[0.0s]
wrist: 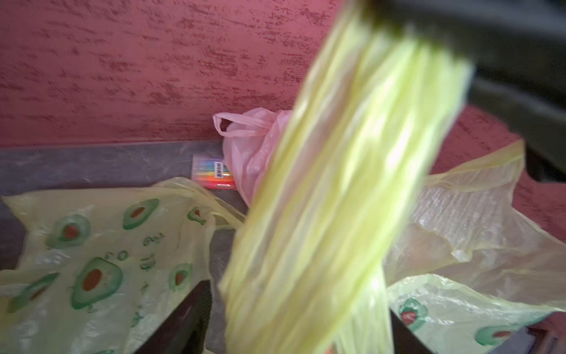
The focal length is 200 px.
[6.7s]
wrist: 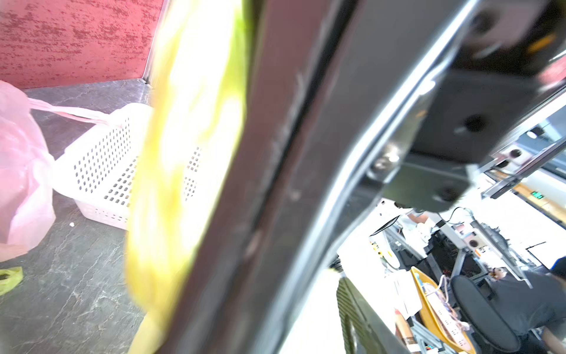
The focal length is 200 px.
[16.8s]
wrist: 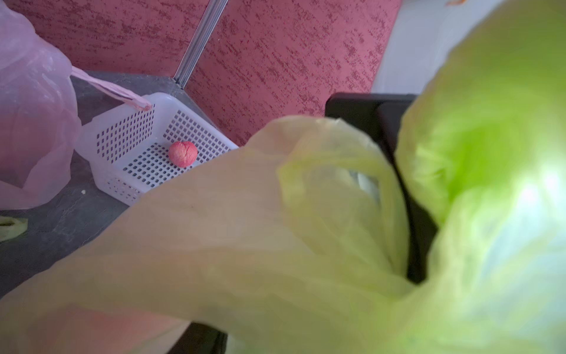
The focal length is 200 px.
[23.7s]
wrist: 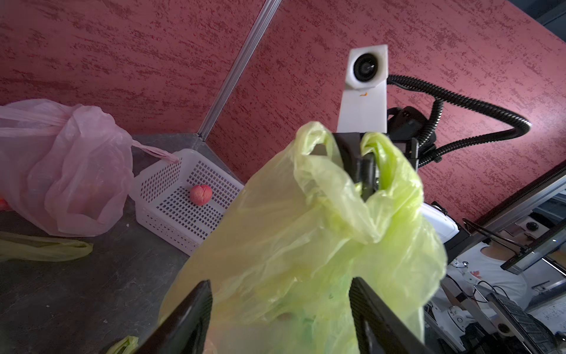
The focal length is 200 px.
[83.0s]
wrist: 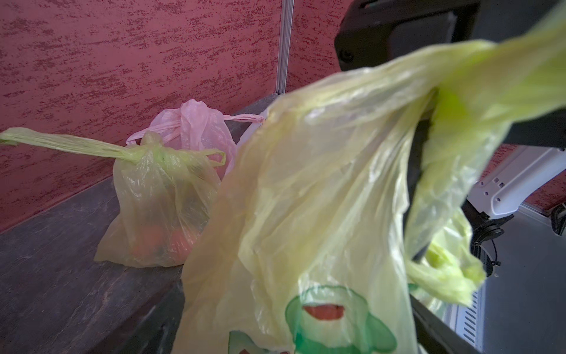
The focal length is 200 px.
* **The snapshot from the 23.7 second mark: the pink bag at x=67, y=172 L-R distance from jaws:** Left by 0.343 meters
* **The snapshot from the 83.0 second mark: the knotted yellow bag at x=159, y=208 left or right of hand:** Left
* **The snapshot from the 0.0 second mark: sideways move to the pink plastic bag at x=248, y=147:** Left by 0.071 meters
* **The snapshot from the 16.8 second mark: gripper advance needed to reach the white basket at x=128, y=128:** 0.321 meters
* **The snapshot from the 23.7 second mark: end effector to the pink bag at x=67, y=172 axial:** 0.225 meters
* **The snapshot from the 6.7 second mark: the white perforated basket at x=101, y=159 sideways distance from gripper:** Left by 0.325 meters
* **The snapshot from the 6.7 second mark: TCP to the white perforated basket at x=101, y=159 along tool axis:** 0.273 meters
